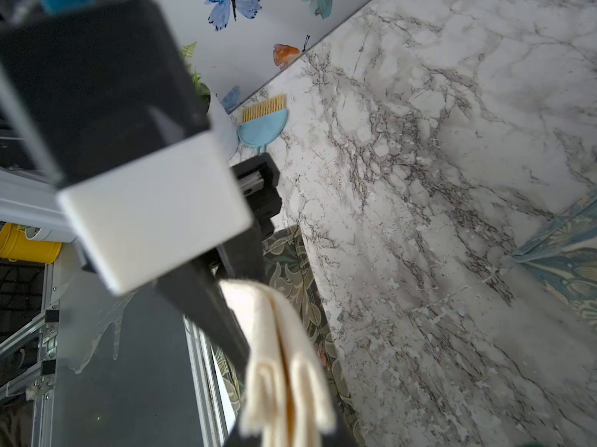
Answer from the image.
Q1. For this image, is the surface at (277, 30) less than 80 centimeters away from the camera?
A1. Yes.

Q2. For this image, is the surface at (499, 128) less than 80 centimeters away from the camera?
A2. Yes.

Q3. For this image, is the surface at (547, 391) less than 20 centimeters away from the camera?
A3. No.

Q4. For this image, is the surface at (409, 77) less than 90 centimeters away from the camera?
A4. Yes.

Q5. For this image, is the surface at (510, 250) less than 25 centimeters away from the camera?
A5. No.

